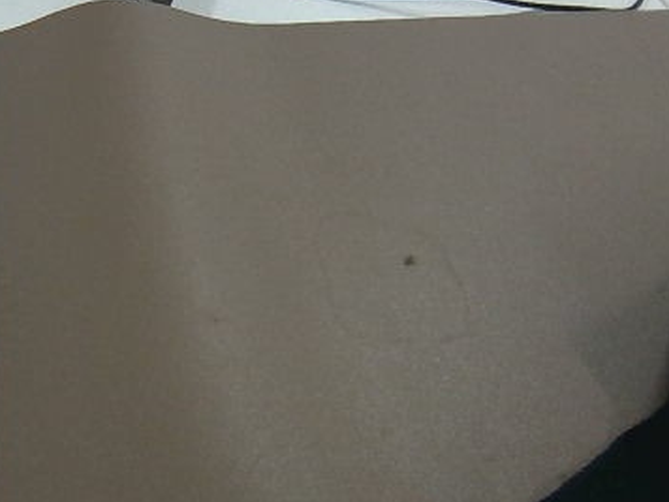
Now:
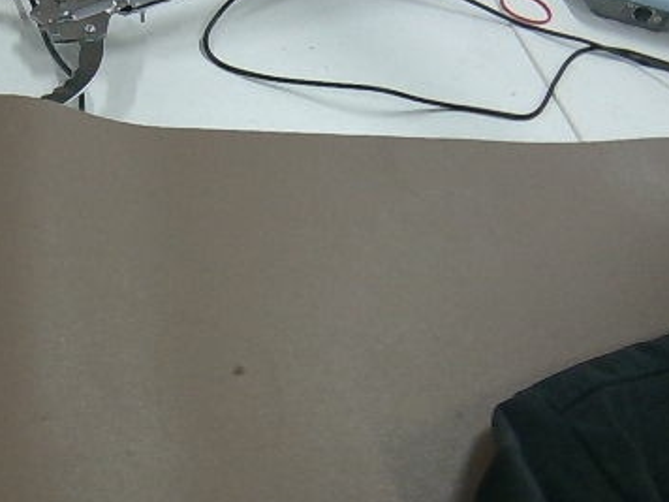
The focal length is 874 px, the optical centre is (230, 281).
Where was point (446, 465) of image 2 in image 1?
[656, 341]
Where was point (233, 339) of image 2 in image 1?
[397, 229]
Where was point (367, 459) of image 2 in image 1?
[568, 341]
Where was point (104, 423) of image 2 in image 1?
[276, 324]
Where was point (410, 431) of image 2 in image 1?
[609, 309]
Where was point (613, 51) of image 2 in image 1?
out of view
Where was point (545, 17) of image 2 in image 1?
out of view
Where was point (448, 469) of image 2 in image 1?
[658, 345]
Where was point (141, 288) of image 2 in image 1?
[288, 185]
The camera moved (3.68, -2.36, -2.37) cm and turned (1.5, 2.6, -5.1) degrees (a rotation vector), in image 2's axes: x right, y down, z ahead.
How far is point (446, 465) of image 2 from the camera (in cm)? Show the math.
Same point in image 1: (656, 341)
Lens distortion: small
With the camera's turn undone = (656, 341) rotated by (-1.5, -2.6, 5.1) degrees = (601, 398)
Shift in x = 601 - 446 = 155 px
Pixels from centre = 601 - 230 = 371 px
Depth = (focal length * move right - pixels from centre * move ahead) / shift = (874 * 3.68 - 371 * (-2.37)) / 155 = (3216.32 - (-879.27)) / 155 = 4095.59 / 155 = 26.4 cm
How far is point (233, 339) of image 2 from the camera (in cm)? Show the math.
Same point in image 1: (397, 229)
Lens distortion: small
With the camera's turn undone = (397, 229) rotated by (-1.5, -2.6, 5.1) degrees = (359, 265)
Shift in x = 359 - 233 = 126 px
Pixels from centre = 359 - 230 = 129 px
Depth = (focal length * move right - pixels from centre * move ahead) / shift = (874 * 3.68 - 129 * (-2.37)) / 126 = (3216.32 - (-305.73)) / 126 = 3522.05 / 126 = 28.0 cm
